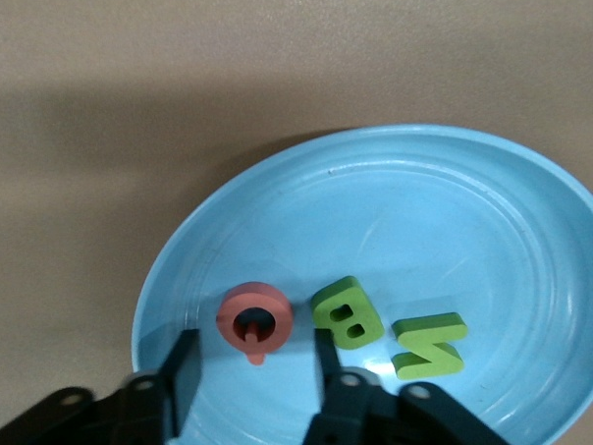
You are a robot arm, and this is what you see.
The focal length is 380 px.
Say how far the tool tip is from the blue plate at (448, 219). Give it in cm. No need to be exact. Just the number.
10
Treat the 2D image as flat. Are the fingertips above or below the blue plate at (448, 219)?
below
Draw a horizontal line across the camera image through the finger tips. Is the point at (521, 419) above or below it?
below
